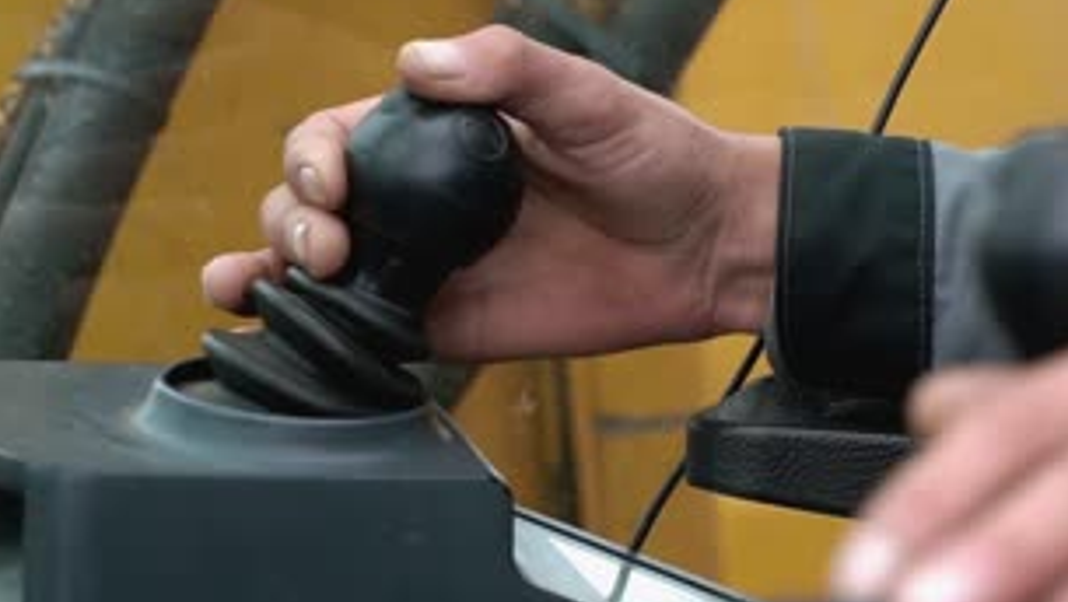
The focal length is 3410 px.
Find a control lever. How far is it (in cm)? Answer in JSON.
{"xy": [386, 271], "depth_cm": 112.9}
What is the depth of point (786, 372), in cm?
123.4
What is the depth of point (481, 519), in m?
1.04
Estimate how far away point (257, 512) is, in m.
1.02
